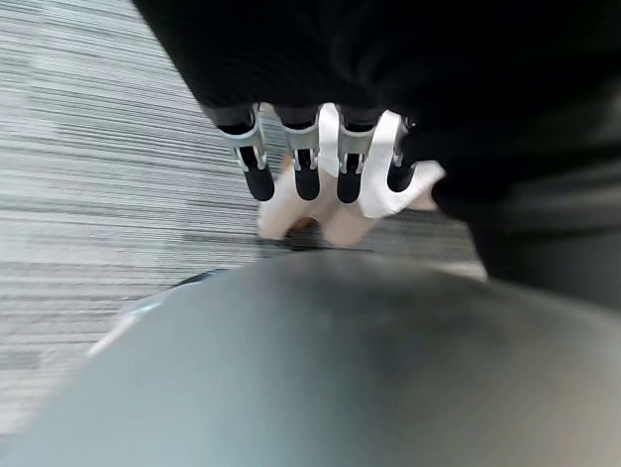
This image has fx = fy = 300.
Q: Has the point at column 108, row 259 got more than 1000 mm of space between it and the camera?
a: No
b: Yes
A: a: No
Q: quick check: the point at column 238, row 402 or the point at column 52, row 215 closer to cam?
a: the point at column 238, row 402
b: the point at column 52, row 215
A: a: the point at column 238, row 402
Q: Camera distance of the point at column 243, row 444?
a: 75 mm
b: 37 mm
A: a: 75 mm
